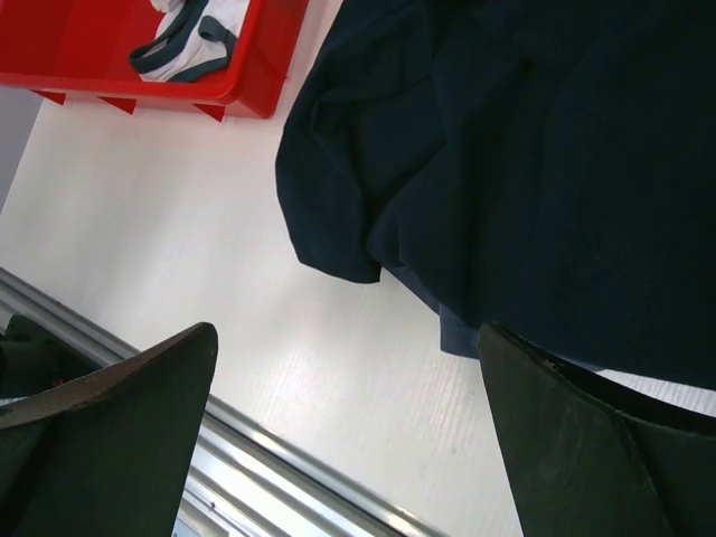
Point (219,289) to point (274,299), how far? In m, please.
About 0.067 meters.
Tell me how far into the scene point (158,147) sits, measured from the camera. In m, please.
About 0.507 meters.
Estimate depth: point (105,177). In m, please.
About 0.539 meters.
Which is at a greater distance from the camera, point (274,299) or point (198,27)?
Point (198,27).
